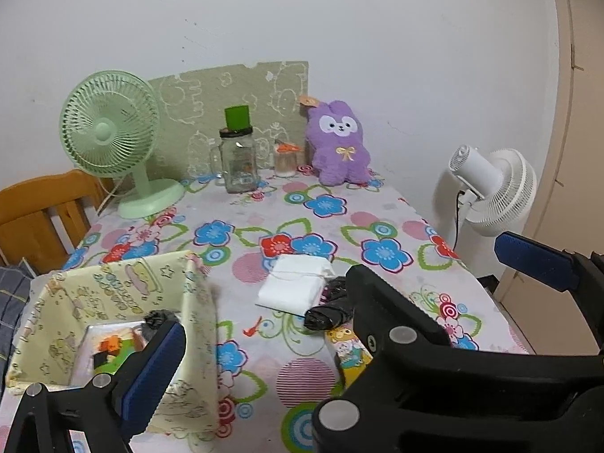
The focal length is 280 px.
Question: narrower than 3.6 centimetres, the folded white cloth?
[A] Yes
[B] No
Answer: B

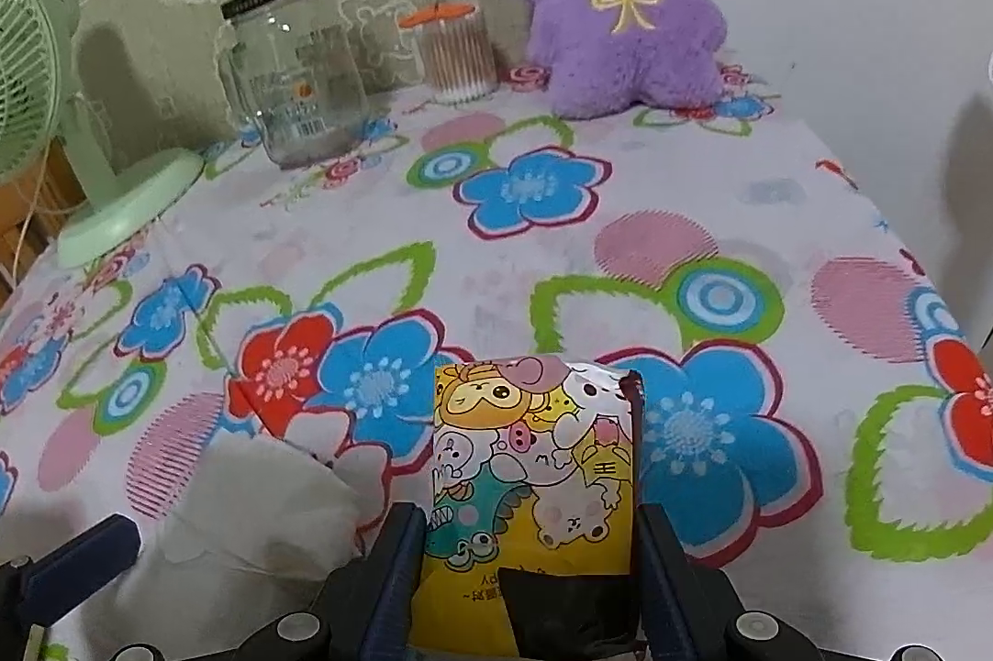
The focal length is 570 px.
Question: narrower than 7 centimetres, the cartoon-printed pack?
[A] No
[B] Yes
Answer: B

